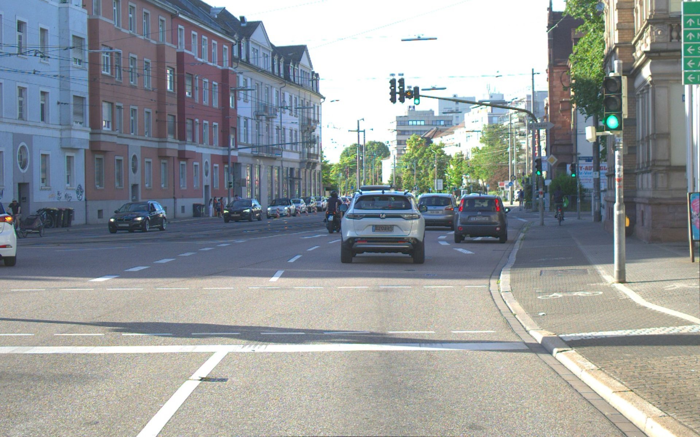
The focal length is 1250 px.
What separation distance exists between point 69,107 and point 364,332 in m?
58.5

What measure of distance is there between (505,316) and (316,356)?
4.60 m

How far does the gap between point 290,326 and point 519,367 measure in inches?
148

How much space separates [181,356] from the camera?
1132cm

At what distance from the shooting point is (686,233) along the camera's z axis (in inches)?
1300

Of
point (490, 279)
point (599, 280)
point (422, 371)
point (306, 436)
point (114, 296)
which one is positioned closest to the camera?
point (306, 436)

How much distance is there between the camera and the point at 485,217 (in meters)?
38.5

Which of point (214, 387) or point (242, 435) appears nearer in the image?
point (242, 435)

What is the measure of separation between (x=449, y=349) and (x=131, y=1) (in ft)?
233

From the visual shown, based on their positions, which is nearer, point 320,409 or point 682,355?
point 320,409

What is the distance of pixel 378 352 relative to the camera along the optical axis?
11839 mm

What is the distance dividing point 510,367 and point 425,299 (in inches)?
257

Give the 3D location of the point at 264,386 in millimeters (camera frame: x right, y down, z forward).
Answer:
(-642, 1330, 9672)

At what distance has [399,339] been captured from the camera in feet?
41.6

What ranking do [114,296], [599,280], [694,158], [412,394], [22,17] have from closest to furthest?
[412,394], [114,296], [599,280], [694,158], [22,17]

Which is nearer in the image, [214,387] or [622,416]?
[622,416]

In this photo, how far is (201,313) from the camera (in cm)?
1532

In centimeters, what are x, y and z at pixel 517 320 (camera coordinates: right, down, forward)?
(204, 127, 1498)

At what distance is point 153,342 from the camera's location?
40.8 ft

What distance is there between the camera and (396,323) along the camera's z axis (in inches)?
561

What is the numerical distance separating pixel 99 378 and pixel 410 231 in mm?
15749

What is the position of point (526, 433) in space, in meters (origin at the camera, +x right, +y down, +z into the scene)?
(1.15, 1.40, 8.04)

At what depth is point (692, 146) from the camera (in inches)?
1306
